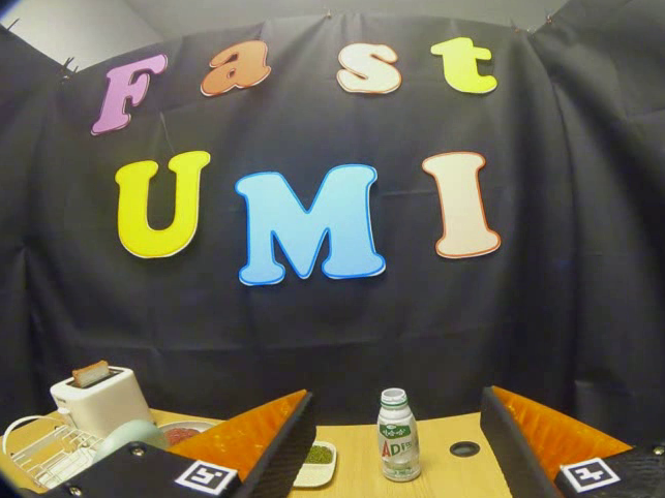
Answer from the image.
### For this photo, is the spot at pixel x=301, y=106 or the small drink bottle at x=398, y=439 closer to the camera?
small drink bottle at x=398, y=439

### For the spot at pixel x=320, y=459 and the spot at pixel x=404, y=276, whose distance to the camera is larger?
spot at pixel x=404, y=276

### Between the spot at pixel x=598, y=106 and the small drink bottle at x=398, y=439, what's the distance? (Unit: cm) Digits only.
95.5

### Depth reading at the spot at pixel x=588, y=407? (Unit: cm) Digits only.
57.4

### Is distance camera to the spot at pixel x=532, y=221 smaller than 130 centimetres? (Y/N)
Y

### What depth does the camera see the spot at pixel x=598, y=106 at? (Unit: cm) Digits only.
59.1

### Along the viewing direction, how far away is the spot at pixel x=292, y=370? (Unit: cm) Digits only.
76.3

